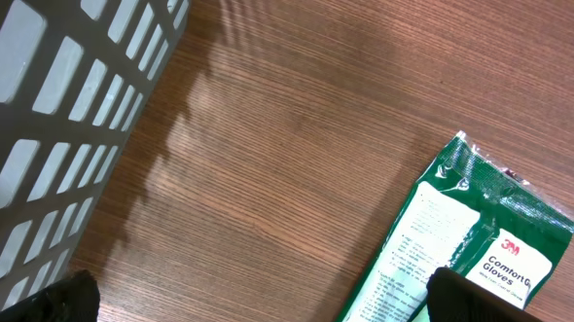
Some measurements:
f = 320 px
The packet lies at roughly 245 millimeters from the camera.
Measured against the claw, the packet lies right.
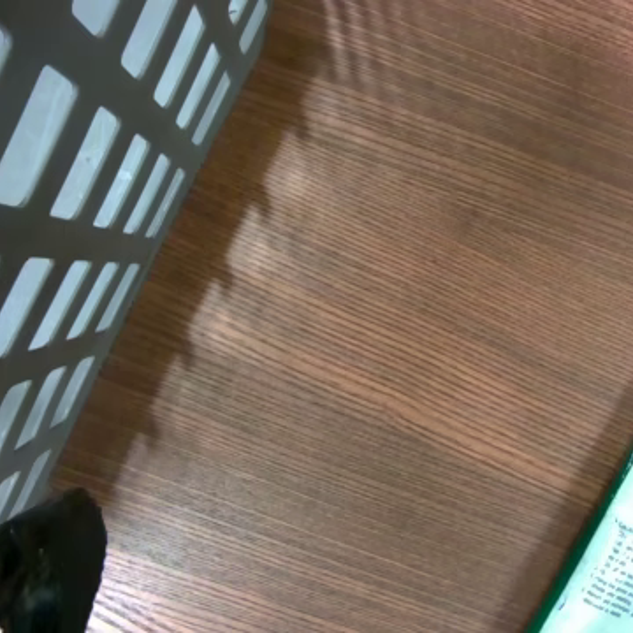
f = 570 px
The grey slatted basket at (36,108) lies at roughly 102 millimeters from the camera.
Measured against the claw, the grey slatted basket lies left.
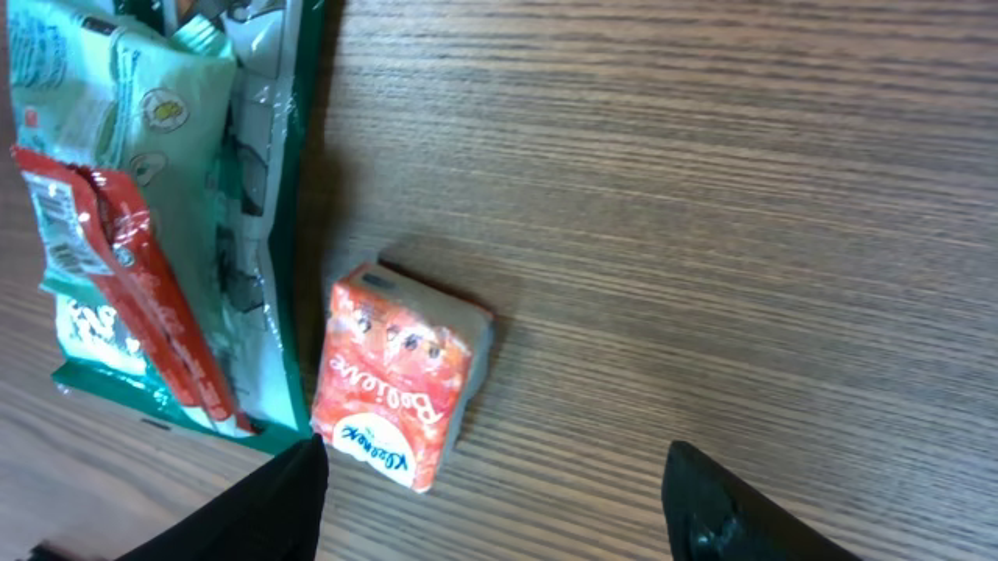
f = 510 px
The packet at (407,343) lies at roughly 165 millimeters from the camera.
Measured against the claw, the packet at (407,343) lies left.
